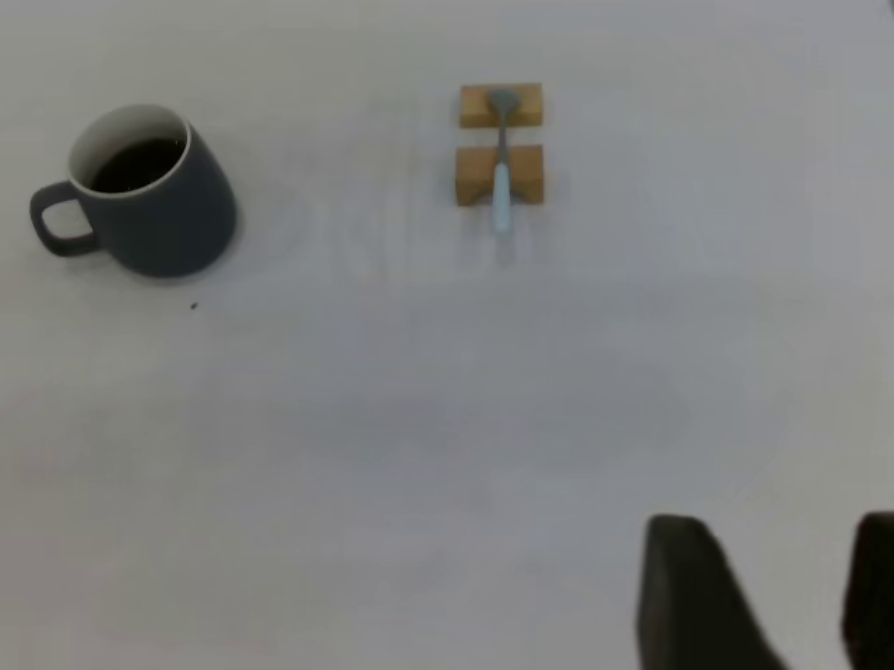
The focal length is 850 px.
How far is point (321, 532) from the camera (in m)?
0.500
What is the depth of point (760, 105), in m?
0.632
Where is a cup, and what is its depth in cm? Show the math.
Position in the image: (165, 226)
Edges: (69, 172), (235, 209)
Size in the image = √((235 − 69)² + (209 − 172)²) = 170 px
Real size ≈ 10.6 cm
Depth = focal length × real size ÷ size in the image = 850 × 10.6 ÷ 170 = 53.0 cm
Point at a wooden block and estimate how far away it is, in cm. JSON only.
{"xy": [477, 115], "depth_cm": 62.4}
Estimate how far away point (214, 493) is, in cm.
51.5
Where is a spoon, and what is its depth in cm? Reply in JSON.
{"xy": [504, 101], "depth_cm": 62.1}
